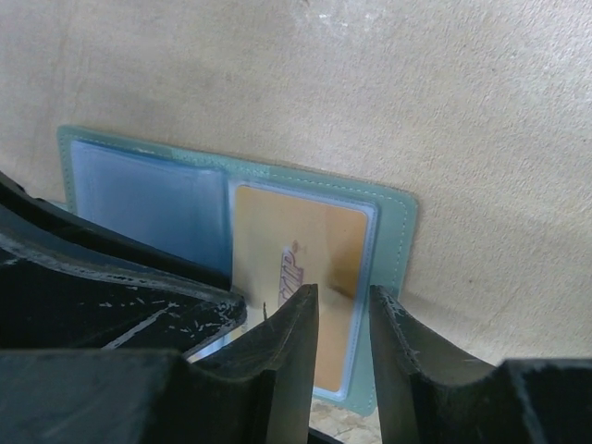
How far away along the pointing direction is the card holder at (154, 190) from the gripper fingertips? approx. 4.5 centimeters
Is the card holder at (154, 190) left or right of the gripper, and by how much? 8.0 centimeters to the left
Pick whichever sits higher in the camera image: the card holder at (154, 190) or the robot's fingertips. the card holder at (154, 190)
